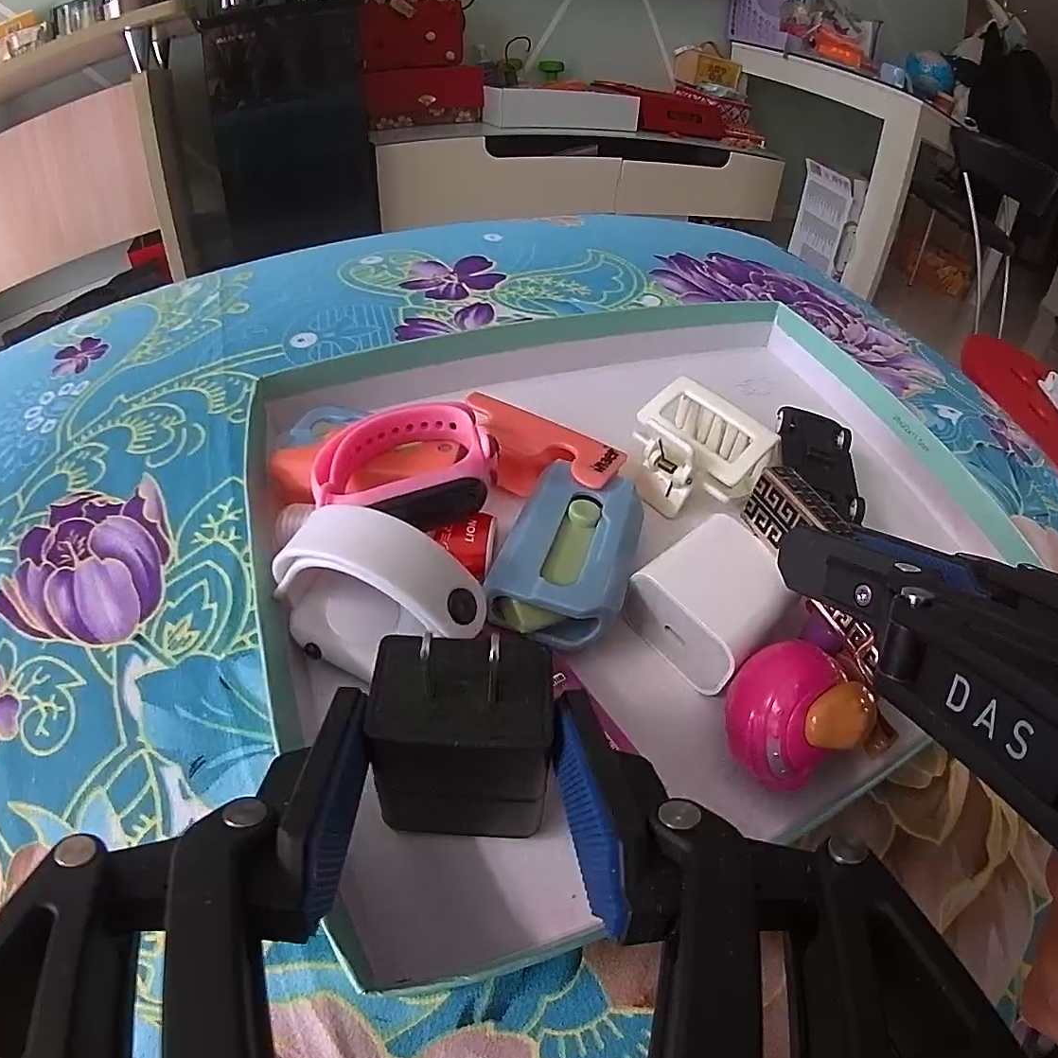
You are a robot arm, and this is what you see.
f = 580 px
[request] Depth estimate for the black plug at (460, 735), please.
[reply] 10.7 centimeters
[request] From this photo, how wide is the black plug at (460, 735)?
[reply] 3.7 centimeters
